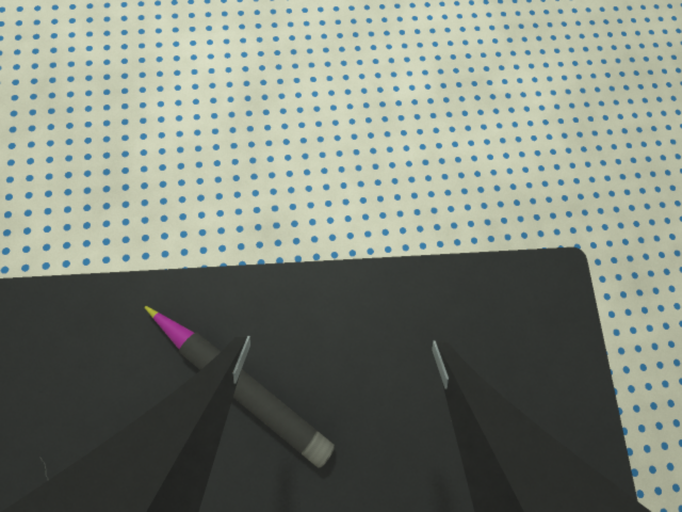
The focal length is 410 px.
| the marker @ (x=252, y=395) depth from viewpoint (mm) | 221 |
| more distant: the surface at (x=537, y=382) or the surface at (x=449, y=100) | surface at (x=449, y=100) |
| more distant: the surface at (x=103, y=322) or the surface at (x=281, y=34) | surface at (x=281, y=34) |
| camera range to the surface at (x=222, y=174) (mm) | 264 |
| the surface at (x=491, y=272) distance from lens (mm) | 261 |
| estimated depth of the surface at (x=366, y=253) (mm) | 258 |
